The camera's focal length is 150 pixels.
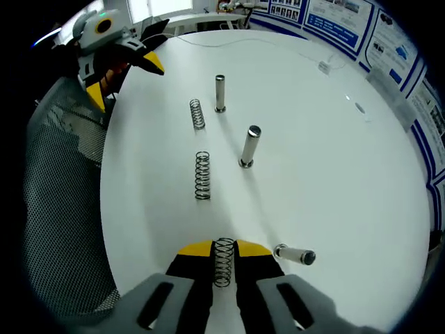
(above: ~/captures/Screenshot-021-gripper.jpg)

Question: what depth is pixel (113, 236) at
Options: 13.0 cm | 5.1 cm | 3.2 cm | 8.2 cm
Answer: 13.0 cm

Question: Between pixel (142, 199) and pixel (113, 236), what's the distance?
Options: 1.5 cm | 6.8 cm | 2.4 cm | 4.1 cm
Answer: 6.8 cm

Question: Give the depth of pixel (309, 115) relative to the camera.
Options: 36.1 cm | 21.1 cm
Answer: 21.1 cm

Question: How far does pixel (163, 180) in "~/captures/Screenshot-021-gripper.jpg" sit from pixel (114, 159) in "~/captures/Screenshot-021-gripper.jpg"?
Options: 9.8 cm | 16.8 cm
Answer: 9.8 cm

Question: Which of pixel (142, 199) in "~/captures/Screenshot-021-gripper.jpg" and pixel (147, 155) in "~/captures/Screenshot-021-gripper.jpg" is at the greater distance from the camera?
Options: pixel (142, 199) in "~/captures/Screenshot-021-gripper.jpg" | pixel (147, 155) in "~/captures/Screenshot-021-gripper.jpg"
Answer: pixel (147, 155) in "~/captures/Screenshot-021-gripper.jpg"

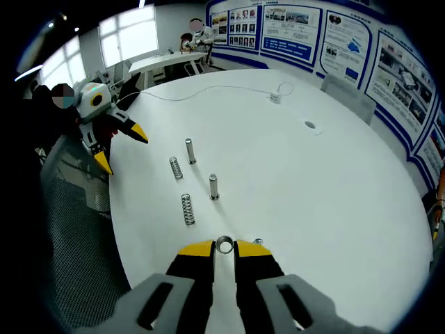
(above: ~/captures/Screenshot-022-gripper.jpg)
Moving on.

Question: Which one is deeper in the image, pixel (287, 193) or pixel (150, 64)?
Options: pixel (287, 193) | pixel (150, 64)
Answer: pixel (150, 64)

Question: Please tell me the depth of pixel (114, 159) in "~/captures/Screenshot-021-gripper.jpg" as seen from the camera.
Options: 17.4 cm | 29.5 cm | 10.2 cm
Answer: 17.4 cm

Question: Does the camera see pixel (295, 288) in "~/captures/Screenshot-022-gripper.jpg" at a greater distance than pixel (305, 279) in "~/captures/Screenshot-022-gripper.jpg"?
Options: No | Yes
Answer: No

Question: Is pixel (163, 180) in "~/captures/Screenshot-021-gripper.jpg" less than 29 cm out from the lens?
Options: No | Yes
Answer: Yes

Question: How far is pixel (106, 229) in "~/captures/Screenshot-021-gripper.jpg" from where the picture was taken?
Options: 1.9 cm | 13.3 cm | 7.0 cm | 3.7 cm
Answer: 13.3 cm

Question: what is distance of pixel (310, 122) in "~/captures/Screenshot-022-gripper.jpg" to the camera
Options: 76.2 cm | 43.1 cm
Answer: 43.1 cm

